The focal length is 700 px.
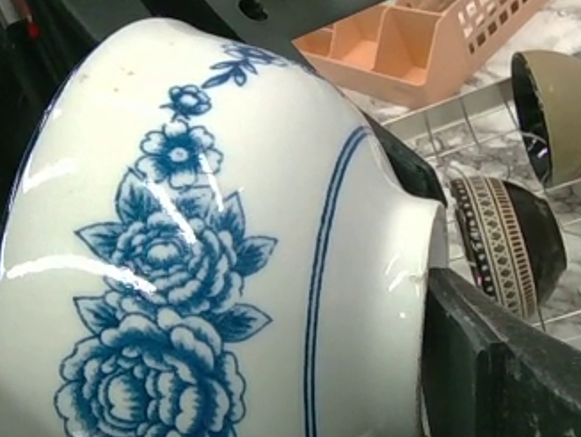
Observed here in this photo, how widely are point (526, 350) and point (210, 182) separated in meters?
0.050

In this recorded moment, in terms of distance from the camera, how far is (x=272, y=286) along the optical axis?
10.3cm

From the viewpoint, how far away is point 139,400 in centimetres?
8.0

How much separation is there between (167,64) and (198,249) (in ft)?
0.117

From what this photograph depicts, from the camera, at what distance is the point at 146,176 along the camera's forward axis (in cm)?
10.4

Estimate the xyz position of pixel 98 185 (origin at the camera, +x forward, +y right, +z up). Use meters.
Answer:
(0.104, -0.029, 0.005)

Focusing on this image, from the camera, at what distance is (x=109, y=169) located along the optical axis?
10.5 centimetres

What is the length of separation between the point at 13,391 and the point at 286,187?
49 mm

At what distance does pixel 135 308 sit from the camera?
98 mm

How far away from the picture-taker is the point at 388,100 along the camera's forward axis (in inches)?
32.00

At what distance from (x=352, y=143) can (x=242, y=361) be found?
0.044 meters

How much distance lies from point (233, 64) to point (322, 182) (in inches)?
1.08

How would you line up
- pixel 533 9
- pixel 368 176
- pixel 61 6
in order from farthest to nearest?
pixel 533 9, pixel 61 6, pixel 368 176

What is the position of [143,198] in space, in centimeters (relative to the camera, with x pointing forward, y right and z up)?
(10.3, -2.2, 0.3)

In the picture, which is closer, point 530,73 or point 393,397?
point 393,397

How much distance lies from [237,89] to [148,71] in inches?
0.60

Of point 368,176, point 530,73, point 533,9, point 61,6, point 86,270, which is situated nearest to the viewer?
point 86,270

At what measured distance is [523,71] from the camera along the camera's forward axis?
0.581 meters

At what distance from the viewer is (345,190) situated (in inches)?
4.51

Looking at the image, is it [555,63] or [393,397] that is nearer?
[393,397]

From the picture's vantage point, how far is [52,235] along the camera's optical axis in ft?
0.333

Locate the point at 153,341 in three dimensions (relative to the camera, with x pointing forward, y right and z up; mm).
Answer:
(99, -19, -17)

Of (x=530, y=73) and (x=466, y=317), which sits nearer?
(x=466, y=317)
